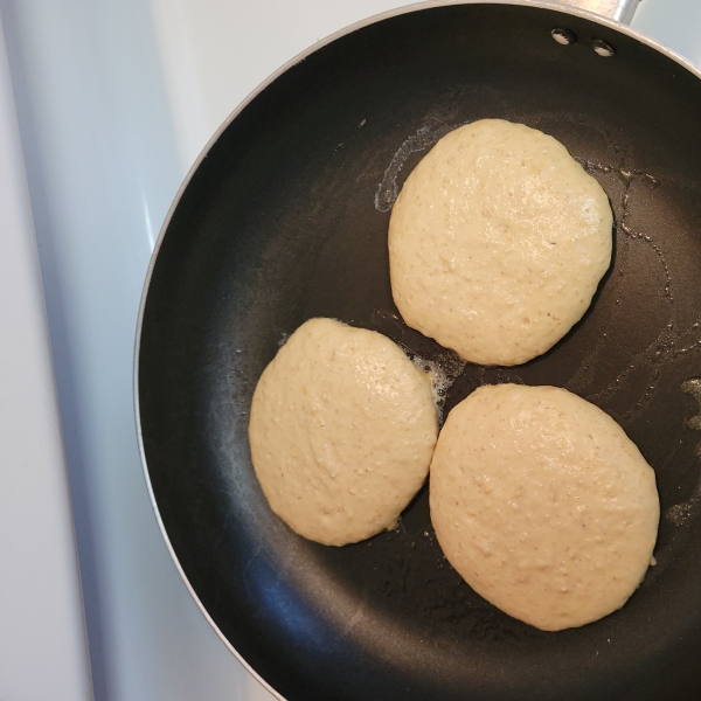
Measure the width of the pancake seen at (x=497, y=243) from the image. Use a full sentence. -> The span of the pancake seen at (x=497, y=243) from edge to edge is 9.1 cm.
Is the raw pancake batter seen at (x=542, y=504) more than 20 cm wide, edge to edge? Reply YES or NO. -> NO.
